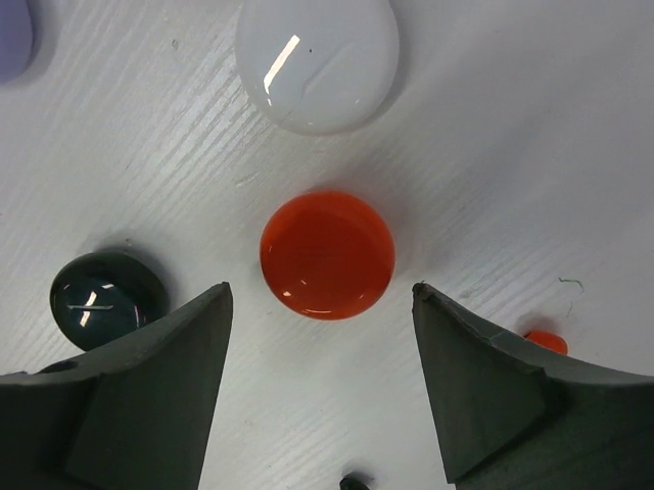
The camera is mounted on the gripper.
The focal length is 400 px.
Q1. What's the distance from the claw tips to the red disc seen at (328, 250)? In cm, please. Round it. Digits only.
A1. 2

